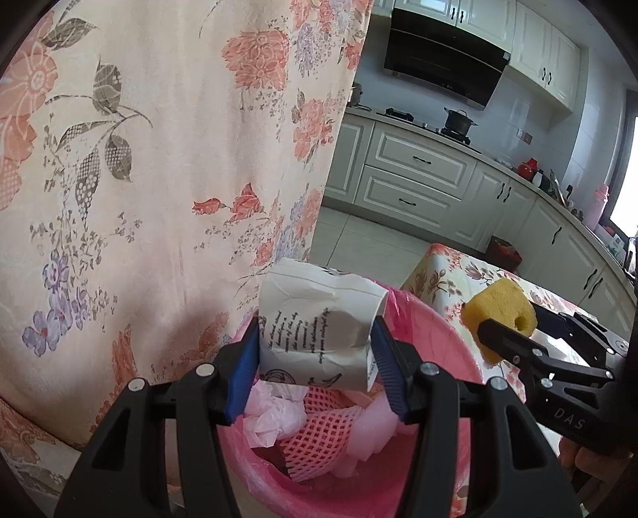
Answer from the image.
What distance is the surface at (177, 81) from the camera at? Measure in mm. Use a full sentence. The range from the camera to the surface at (177, 81) is 109 mm.
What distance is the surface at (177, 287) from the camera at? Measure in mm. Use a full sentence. The range from the camera to the surface at (177, 287) is 197 mm.
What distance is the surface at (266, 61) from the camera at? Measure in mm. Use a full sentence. The range from the camera to the surface at (266, 61) is 161 mm.
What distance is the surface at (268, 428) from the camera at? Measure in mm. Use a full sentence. The range from the camera to the surface at (268, 428) is 166 mm.
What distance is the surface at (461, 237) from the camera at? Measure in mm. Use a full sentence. The range from the camera to the surface at (461, 237) is 1607 mm.
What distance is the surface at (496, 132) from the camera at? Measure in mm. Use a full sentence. The range from the camera to the surface at (496, 132) is 1458 mm.
